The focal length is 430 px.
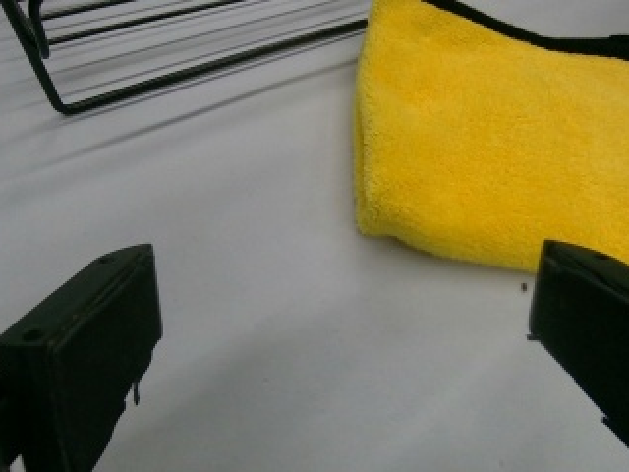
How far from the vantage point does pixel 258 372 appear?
126 mm

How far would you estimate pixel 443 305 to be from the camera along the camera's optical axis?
148 mm

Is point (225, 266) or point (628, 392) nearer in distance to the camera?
point (628, 392)

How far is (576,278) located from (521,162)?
0.355 feet

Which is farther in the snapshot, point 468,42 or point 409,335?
point 468,42

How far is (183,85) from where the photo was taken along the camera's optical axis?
199 mm

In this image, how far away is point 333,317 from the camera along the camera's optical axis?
0.14m

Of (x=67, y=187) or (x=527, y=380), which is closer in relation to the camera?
(x=527, y=380)

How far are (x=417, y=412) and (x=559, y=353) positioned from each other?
0.171 feet

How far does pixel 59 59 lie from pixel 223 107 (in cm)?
8.5

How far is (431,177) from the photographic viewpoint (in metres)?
0.16

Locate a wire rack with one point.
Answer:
[179, 59]

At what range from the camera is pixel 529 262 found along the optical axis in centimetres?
15.5

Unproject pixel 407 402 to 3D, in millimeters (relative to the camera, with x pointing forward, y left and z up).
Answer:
(127, -27, -49)

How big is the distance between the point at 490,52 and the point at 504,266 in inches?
4.77

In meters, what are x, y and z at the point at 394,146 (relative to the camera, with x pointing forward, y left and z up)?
(0.168, -0.031, 0.035)

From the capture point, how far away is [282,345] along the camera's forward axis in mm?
132

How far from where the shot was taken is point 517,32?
25.6 cm
